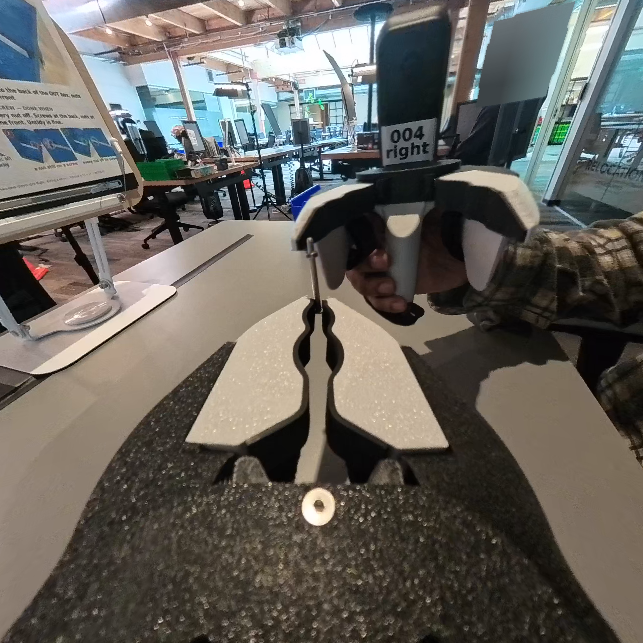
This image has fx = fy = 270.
Q: What is the distance between the surface at column 586, row 198 and the surface at column 619, row 12, measured point to point in m? Tell me briefly.
A: I get 1.584m.
Q: What's the distance from my viewpoint to the surface at column 639, row 394 in m? Tell me briefly.
A: The camera is 0.263m from the surface at column 639, row 394.
Q: The surface at column 619, row 12 is further than the surface at column 631, row 477 by how much in m? Tell me briefly.
A: Roughly 2.300m farther from the camera.
Q: Give the 3D distance separating the surface at column 438, row 605 and the surface at column 639, row 394. Give it in m. Tell me briefly.
A: Close to 0.370m.
Q: From where this photo was taken, how far away is the surface at column 586, row 198 in m? Tell me briefly.
A: It's 3.051m away.
Q: Distance of the surface at column 438, row 605 from the lens in m? Tell me briefly.
A: About 0.039m from the camera.
Q: Give me the range from the camera to the surface at column 487, row 526. Give it in m. Tell me briefly.
A: Around 0.048m.
